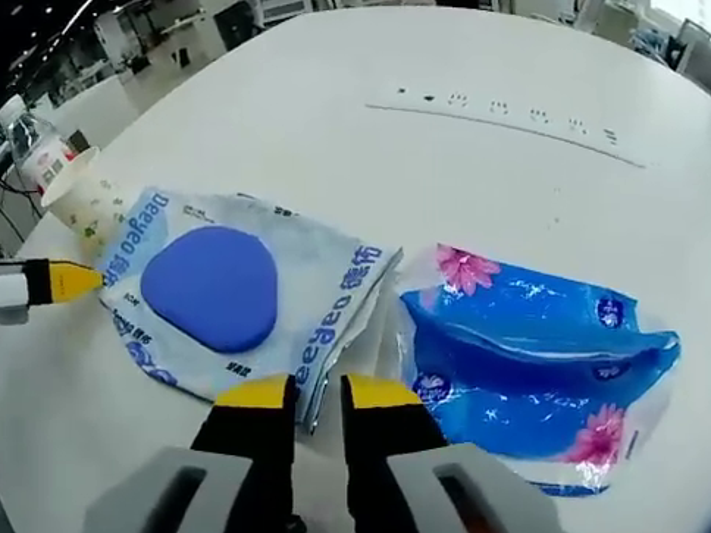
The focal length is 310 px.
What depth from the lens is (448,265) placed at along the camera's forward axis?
0.152 m

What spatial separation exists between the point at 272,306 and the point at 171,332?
6.9 cm

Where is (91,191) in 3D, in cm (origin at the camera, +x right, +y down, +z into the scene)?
(-19.8, -5.4, 16.8)

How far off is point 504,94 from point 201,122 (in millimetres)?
353

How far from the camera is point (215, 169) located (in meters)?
0.252

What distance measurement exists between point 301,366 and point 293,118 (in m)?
0.247

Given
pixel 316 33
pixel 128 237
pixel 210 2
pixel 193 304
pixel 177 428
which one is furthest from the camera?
pixel 210 2

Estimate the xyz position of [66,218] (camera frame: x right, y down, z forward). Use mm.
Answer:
(-222, -34, 162)

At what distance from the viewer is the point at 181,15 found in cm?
307.7

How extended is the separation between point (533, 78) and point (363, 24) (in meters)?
0.392

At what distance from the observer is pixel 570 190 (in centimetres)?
17.9

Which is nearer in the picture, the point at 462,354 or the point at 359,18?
the point at 462,354

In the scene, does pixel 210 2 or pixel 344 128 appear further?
pixel 210 2

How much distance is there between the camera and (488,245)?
0.547ft

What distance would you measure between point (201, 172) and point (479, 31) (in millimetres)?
513

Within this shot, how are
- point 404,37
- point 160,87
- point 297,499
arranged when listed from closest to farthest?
1. point 297,499
2. point 404,37
3. point 160,87

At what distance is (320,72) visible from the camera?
0.346 metres

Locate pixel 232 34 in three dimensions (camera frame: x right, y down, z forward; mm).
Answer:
(-1177, -2358, 2331)

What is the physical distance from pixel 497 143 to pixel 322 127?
0.504ft

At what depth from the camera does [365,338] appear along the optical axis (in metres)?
0.148

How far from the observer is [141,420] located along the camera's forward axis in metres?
0.130

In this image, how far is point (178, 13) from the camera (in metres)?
3.032
